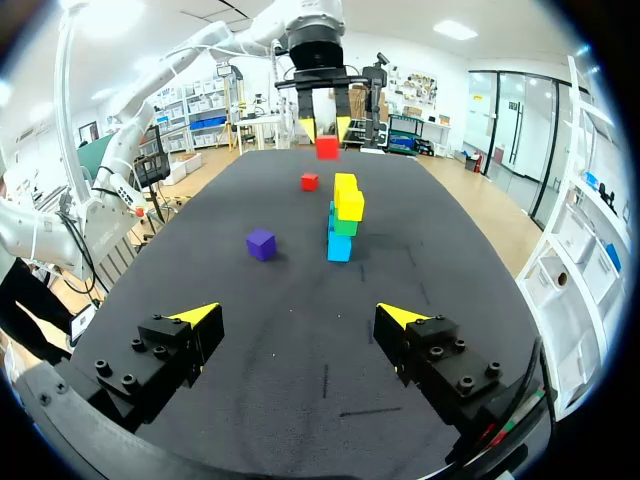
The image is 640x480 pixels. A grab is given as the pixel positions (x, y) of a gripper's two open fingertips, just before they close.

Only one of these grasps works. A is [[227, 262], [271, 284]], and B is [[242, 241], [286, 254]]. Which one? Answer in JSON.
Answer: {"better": "B", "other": "misses"}

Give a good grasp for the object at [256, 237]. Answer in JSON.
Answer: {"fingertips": [[245, 260], [276, 238]]}

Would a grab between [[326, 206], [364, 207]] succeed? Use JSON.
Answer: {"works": true}

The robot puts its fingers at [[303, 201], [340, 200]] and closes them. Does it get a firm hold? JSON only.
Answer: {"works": false, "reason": "finger_hits_object"}

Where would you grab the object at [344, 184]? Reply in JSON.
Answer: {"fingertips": [[328, 205], [366, 209]]}

